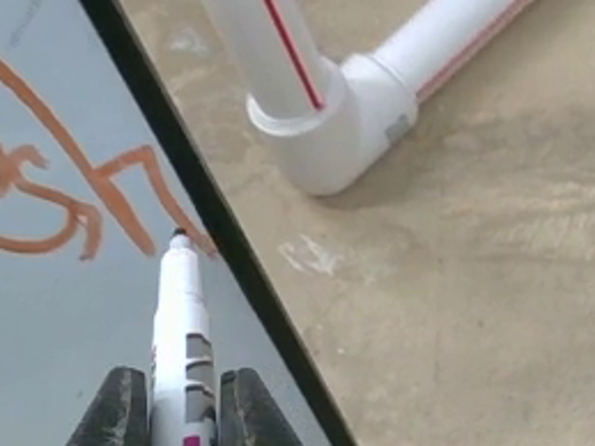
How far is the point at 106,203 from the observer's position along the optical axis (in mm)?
209

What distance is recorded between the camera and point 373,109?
1.123 feet

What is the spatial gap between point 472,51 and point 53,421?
0.661 feet

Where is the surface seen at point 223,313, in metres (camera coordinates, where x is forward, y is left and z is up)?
(0.229, 0.018, -0.021)

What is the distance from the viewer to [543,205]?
0.336 metres

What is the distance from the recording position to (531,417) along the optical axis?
0.983 feet

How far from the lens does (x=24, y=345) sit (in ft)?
0.754

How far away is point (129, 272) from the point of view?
8.67 inches

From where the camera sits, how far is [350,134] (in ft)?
1.101

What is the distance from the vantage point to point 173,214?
21.2 cm

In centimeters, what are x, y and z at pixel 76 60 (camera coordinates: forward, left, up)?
(19.0, 4.3, 3.1)

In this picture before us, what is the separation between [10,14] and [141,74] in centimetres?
2.7

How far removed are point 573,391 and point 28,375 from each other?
0.160m

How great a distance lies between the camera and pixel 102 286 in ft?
0.728

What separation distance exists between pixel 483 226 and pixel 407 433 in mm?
75

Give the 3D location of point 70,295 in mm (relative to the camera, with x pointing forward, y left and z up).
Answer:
(222, 52, -16)
